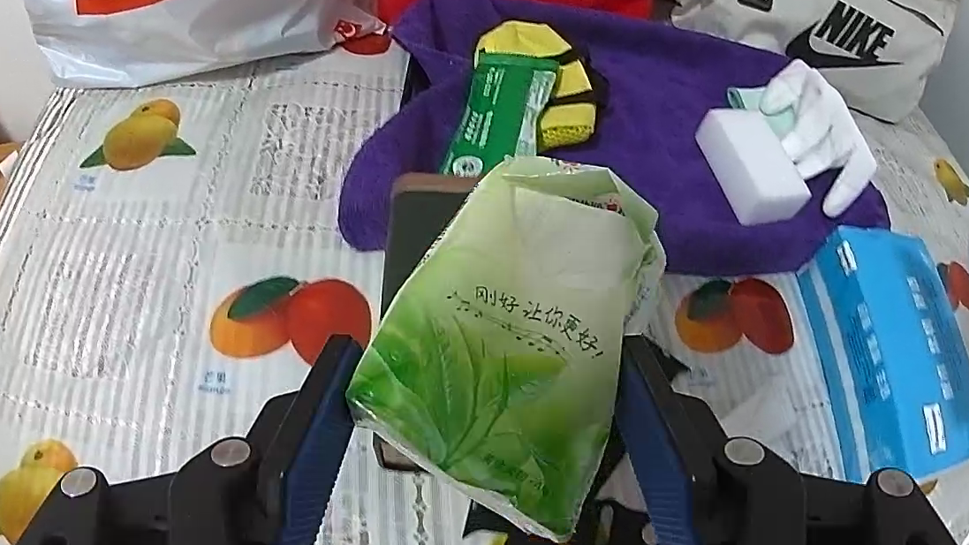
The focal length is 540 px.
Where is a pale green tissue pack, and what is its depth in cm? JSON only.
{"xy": [487, 369], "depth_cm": 10.6}
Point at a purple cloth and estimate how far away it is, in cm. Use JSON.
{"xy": [669, 79], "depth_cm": 41.9}
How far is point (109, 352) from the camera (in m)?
0.225
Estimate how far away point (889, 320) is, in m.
0.232
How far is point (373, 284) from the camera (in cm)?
27.6
